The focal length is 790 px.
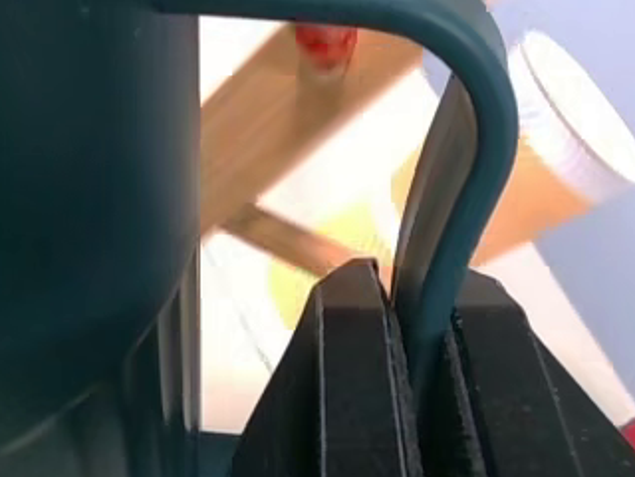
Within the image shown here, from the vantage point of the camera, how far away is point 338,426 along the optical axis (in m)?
0.07

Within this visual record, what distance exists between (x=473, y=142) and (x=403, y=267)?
2.0 centimetres

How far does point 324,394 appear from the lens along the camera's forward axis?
0.07 metres

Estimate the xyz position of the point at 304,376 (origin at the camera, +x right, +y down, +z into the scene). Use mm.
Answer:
(-1, 13, 73)

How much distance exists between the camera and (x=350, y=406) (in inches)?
2.63

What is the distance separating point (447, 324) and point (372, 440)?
0.02m

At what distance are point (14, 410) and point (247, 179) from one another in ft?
0.31

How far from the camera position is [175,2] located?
6.3 cm

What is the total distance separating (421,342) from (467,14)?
0.03 m

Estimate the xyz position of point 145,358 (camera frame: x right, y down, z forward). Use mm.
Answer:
(-19, 14, 88)

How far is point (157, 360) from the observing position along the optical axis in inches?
3.58

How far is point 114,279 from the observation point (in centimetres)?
7.7

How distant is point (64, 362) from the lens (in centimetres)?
7.7

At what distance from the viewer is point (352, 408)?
0.07 m

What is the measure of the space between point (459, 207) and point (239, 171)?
3.82 inches

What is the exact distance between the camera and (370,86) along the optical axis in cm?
14.5

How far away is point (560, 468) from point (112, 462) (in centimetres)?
5.2

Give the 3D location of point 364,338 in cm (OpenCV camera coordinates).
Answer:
(0.4, 0.9, 7.4)
